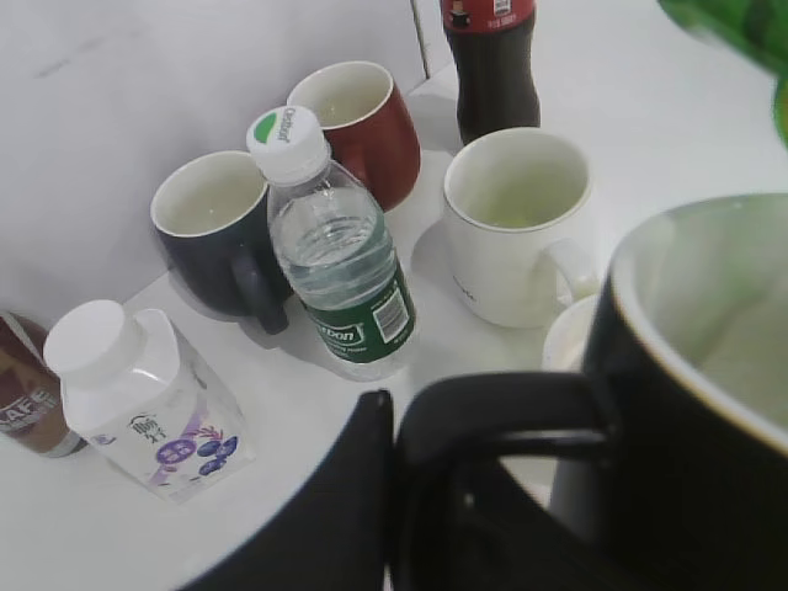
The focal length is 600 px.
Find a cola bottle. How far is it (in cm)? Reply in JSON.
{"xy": [493, 63], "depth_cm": 40.0}
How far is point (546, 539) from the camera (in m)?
0.070
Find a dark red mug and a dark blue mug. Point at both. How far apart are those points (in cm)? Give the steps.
Dark red mug: pixel (358, 123), depth ≈ 39.9 cm
Dark blue mug: pixel (216, 235), depth ≈ 35.6 cm
Difference across the image ≈ 11.2 cm
Depth difference = 39.9 - 35.6 = 4.3 cm
Distance = √(difference across the image² + depth difference²) = √(11.2² + 4.3²) = 12.0 cm
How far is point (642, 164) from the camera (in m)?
0.430
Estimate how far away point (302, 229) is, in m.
0.281
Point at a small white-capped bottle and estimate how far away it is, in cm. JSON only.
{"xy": [137, 394], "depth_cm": 28.0}
